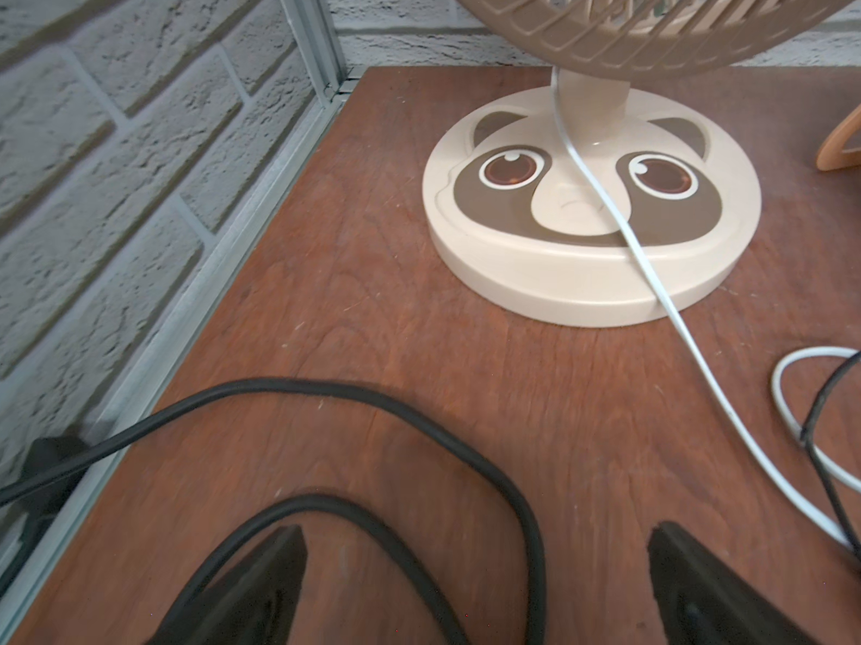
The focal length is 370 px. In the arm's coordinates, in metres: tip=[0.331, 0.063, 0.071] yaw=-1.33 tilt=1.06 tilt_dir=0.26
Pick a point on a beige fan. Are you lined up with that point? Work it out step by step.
Beige fan: pixel (586, 218)
Where the gripper would land, going straight down: (487, 555)
Gap right in the picture ≈ 0.062 m
Gap up in the picture ≈ 0.159 m
Picture right, in the arm's axes = (cos(yaw), sin(yaw)) = (cos(-1.33), sin(-1.33)) = (0.238, -0.971)
Picture up, in the arm's axes = (-sin(yaw), cos(yaw)) = (0.971, 0.238)
Move = gap right × picture right + gap up × picture up = 0.062 × (0.238, -0.971) + 0.159 × (0.971, 0.238) = (0.169, -0.022) m
Target = tip + move = (0.331, 0.063) + (0.169, -0.022) = (0.500, 0.041) m
Length of the move = √(0.169² + (-0.022)²) = 0.170 m
Lined up (within 0.02 m)? 0.170 ≥ 0.02, so no
